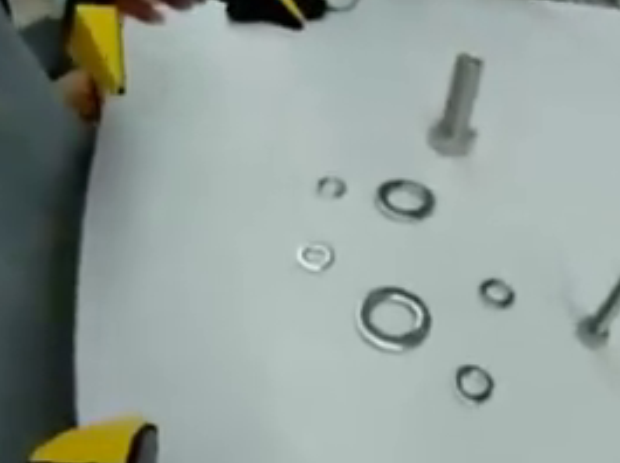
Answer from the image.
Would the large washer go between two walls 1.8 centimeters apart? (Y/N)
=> N
